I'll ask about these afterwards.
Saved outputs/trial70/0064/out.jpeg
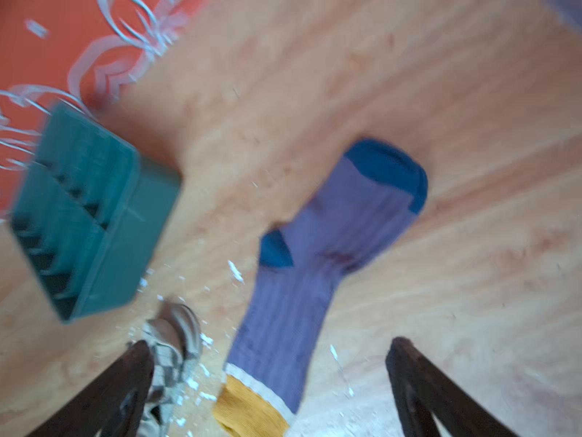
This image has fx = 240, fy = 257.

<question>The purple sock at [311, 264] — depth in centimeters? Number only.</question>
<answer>25.9</answer>
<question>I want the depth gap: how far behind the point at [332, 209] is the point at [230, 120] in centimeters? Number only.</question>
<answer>7.8</answer>
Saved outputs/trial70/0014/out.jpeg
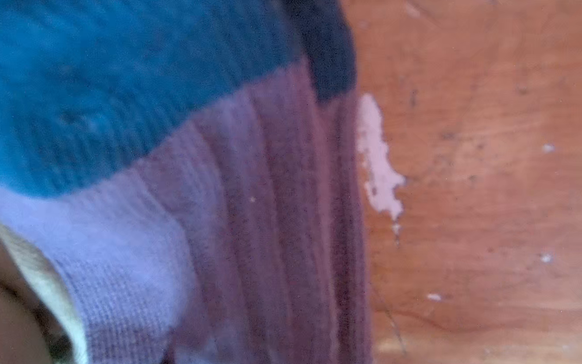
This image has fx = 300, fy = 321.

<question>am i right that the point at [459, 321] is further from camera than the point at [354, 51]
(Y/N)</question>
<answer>Y</answer>
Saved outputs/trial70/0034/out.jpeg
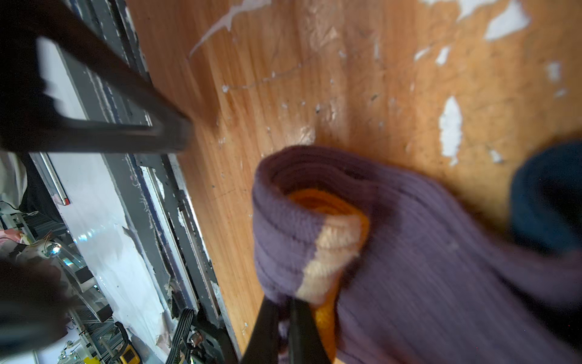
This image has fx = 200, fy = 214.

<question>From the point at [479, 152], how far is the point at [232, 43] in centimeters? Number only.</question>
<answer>9.0</answer>
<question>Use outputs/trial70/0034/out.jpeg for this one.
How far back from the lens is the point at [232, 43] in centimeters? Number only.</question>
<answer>8.3</answer>
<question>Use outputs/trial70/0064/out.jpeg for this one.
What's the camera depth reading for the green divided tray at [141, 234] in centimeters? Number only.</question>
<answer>32.9</answer>
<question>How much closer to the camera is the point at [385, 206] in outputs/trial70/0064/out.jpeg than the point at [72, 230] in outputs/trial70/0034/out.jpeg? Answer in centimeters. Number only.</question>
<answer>18.9</answer>
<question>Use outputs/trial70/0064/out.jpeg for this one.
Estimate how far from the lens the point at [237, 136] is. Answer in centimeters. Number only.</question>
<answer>32.3</answer>
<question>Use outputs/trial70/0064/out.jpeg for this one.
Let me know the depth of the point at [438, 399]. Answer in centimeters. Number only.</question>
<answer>7.3</answer>
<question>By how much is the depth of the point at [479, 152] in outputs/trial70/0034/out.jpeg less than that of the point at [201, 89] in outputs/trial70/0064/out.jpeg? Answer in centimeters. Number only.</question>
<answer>30.7</answer>
